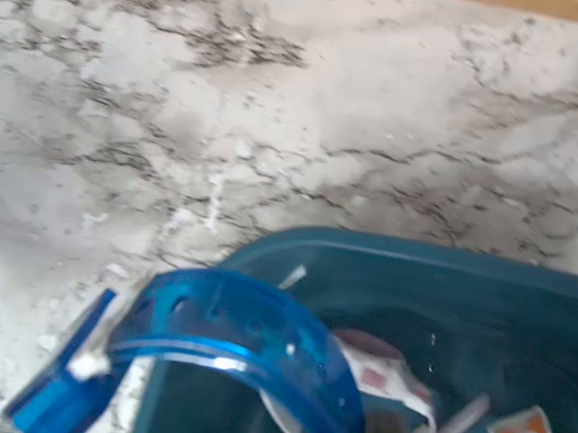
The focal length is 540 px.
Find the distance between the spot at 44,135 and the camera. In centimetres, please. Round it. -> 30 cm
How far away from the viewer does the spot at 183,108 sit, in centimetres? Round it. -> 28 cm
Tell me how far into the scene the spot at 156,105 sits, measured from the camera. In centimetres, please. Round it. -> 29 cm
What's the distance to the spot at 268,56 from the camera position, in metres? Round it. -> 0.27 m
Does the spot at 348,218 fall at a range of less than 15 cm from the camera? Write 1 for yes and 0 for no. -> 0
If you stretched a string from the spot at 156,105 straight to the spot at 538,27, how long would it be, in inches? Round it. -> 8 in
